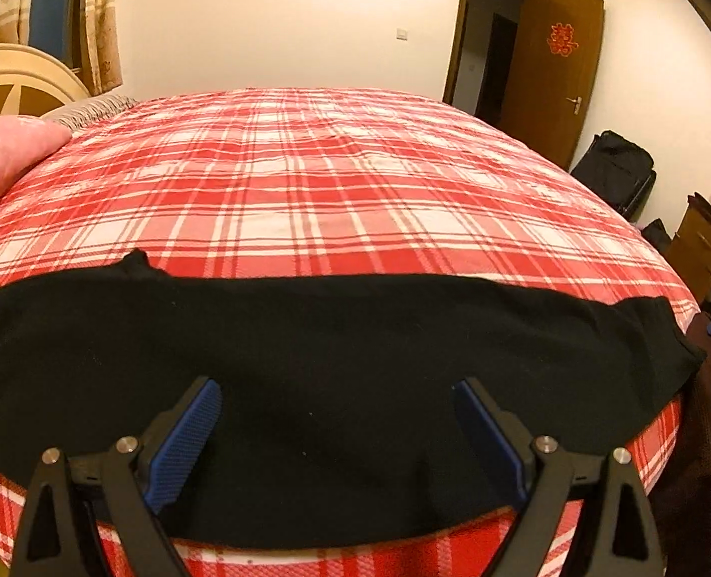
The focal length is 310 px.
how much further back is the red plaid bed at (319, 181) compared to the surface at (151, 251)
1: 14.2 cm
2: 7.4 cm
-> 1
Between the surface at (375, 159) and the surface at (100, 208), which is at greater depth?
1: the surface at (375, 159)
2: the surface at (100, 208)
-> 1
The surface at (436, 465) vs the surface at (173, 169), which is nearer the lens?
1: the surface at (173, 169)
2: the surface at (436, 465)
-> 2
